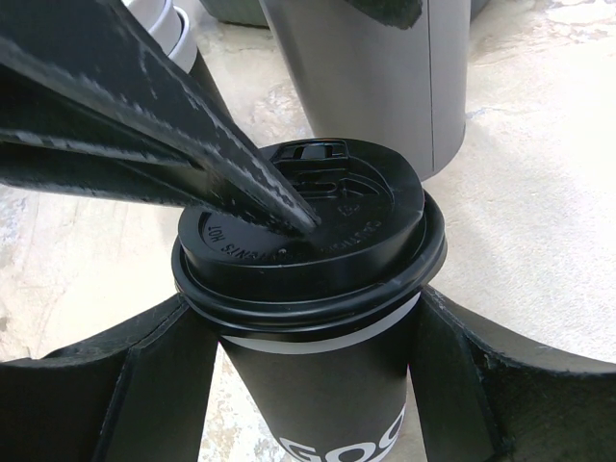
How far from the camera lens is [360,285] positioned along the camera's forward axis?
0.094 metres

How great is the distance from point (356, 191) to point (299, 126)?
0.201m

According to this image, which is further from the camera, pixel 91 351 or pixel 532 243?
pixel 532 243

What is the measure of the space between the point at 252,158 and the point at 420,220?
50 millimetres

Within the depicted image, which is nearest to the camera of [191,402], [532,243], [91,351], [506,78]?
[91,351]

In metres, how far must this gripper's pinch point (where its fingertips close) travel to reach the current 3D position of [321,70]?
0.101

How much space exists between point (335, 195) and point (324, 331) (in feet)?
0.163

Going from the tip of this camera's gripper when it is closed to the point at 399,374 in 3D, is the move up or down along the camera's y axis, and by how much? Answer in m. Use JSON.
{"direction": "down", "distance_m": 0.029}

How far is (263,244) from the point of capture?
0.325 ft

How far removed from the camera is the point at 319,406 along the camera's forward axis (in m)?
0.119

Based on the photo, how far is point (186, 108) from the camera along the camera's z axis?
0.063 m

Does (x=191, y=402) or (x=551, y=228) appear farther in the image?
(x=551, y=228)

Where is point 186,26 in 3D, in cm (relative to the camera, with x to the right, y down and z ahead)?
(-7.7, -12.5, 22.2)

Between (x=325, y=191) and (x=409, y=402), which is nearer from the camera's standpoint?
(x=325, y=191)

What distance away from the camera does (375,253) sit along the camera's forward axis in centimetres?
9.3

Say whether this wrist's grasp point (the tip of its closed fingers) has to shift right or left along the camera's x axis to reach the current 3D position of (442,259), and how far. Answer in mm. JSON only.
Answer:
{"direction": "right", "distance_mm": 38}

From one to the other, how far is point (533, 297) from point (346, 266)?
0.502 feet

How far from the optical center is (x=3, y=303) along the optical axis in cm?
31.2

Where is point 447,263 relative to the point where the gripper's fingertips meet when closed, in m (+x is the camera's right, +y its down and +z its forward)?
(0.078, -0.003, 0.070)

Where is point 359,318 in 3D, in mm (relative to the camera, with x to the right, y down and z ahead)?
(11, 20, 93)

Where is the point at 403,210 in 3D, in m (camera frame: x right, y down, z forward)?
(0.024, -0.007, 0.104)

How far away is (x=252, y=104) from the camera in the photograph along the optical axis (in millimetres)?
346

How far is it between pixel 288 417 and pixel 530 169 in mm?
205

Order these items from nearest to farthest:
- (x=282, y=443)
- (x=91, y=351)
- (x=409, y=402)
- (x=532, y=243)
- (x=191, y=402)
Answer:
(x=91, y=351), (x=191, y=402), (x=282, y=443), (x=409, y=402), (x=532, y=243)

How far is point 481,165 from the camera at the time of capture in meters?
0.245

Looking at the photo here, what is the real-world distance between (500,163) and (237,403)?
0.219 m

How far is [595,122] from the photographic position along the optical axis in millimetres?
236
